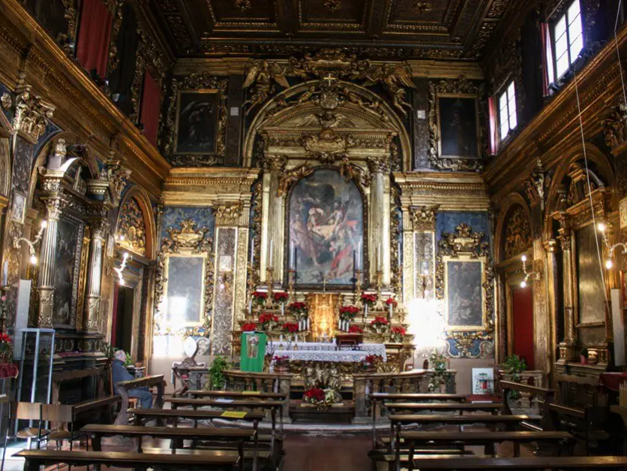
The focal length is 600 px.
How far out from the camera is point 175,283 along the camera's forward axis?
1681 cm

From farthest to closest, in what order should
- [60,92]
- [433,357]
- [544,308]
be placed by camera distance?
1. [433,357]
2. [544,308]
3. [60,92]

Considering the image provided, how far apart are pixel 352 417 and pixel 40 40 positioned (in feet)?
28.2

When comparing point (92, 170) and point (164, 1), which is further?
point (164, 1)

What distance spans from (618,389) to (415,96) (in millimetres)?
11757

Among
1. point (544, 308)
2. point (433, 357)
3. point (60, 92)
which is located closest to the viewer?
point (60, 92)

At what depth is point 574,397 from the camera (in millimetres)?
11290

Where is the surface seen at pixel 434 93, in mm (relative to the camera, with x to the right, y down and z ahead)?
(3598, -4209, 17830)

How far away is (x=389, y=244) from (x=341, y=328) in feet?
10.1

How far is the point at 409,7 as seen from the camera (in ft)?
53.0

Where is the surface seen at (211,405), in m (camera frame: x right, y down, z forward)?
(-1.37, 2.28, 8.15)

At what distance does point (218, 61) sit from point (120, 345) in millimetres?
8585

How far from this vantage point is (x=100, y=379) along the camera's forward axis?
11.8 meters

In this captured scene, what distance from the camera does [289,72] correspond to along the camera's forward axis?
18.0m

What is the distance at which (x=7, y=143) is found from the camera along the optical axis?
9342mm

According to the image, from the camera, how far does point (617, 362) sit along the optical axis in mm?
9441

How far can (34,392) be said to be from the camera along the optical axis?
9.29 metres

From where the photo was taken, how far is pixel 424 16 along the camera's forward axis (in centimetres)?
1654

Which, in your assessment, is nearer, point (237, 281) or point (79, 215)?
point (79, 215)

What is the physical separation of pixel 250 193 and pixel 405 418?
11448 mm

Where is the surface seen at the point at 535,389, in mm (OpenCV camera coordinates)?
(3271, 2269, 8827)

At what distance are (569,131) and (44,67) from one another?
9.88m

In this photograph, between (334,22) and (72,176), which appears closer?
(72,176)
